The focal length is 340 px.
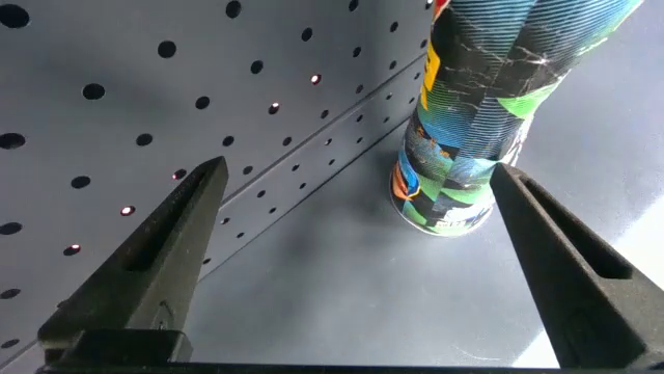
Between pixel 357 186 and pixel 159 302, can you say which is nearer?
pixel 159 302

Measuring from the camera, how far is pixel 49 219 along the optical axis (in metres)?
0.12

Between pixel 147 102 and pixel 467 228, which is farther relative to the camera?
pixel 467 228

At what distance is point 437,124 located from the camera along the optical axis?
0.14m

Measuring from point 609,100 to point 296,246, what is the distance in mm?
250

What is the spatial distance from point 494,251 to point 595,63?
18.3 cm

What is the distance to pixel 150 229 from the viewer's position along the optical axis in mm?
89

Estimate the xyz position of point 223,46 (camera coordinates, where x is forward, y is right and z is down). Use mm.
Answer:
(113, -36, -49)

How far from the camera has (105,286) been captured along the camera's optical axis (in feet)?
0.24

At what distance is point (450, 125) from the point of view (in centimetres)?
13.4

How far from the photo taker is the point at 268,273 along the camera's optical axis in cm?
20.1

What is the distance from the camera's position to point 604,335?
0.07 metres

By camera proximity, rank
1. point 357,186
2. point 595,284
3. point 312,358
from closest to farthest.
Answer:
point 595,284, point 312,358, point 357,186

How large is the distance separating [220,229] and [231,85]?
8.7cm

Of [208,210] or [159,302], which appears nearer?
[159,302]

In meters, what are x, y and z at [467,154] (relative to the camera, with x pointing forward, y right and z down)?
(0.142, 0.057, -0.016)

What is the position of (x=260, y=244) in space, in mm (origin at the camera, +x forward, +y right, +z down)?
(208, -44, 33)

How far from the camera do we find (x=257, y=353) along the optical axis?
0.593 feet

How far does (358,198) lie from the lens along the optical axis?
0.22 metres

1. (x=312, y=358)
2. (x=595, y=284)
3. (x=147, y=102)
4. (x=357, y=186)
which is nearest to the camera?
(x=595, y=284)

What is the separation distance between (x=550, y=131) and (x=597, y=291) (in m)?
0.20

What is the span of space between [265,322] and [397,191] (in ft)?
0.35

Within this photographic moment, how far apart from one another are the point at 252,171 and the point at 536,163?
0.19 metres
